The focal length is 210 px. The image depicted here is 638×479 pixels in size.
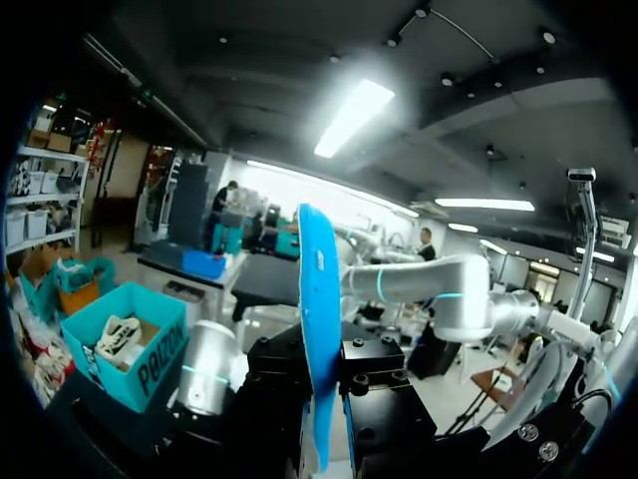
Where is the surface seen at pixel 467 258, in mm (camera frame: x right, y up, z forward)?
(274, -23, 353)

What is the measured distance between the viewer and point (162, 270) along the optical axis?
45.08 inches

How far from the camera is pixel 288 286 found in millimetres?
1592

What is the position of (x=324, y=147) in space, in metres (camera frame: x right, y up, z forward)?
(-0.058, 1.376, 2.668)

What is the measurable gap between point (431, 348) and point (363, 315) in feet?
3.022

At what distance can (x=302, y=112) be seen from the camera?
3.053m

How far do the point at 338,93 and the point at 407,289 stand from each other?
273.4 cm

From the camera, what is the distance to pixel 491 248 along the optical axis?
506.8 centimetres

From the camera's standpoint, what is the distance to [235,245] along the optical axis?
188.1cm

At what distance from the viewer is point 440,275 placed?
0.390 meters

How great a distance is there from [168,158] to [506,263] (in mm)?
8532

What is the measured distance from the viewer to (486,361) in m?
2.117

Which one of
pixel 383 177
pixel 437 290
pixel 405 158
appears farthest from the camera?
pixel 383 177

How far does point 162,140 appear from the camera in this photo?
3473mm

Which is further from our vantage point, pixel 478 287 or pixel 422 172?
pixel 422 172

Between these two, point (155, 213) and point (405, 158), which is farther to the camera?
point (405, 158)

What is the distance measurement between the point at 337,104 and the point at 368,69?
0.804m

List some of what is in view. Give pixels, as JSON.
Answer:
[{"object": "shoebox", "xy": [135, 364]}, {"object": "insole", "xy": [319, 319]}]
